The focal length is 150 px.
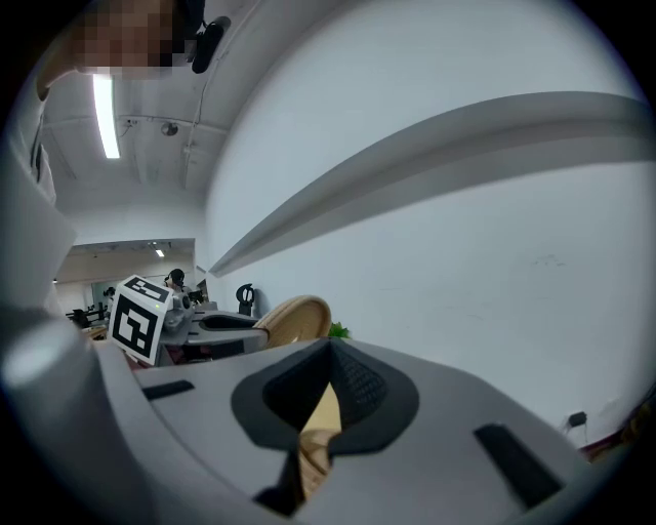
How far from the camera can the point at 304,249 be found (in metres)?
0.86

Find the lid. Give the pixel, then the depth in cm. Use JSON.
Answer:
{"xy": [293, 317], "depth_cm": 23.0}

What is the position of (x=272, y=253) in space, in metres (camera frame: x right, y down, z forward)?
(-0.425, -0.065, 1.102)

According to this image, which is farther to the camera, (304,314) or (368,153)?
(368,153)

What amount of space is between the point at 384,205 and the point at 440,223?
0.694 feet

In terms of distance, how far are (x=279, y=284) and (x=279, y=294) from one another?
7.8cm

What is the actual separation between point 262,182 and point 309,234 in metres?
0.44

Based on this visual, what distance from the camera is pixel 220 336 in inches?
5.89

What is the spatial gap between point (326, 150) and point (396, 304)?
0.64m

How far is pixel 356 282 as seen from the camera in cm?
65.7

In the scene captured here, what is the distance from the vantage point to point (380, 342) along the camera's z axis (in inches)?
23.22

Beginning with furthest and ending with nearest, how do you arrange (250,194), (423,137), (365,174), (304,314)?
(250,194) → (365,174) → (423,137) → (304,314)

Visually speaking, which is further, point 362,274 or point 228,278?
point 228,278

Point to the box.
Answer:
(314, 431)

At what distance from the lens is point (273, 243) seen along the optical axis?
1.09m

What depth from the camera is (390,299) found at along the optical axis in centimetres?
56.2

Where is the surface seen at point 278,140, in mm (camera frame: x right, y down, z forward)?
(-291, -694, 723)

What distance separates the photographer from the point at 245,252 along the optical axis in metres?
1.46

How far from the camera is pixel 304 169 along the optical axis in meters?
0.58
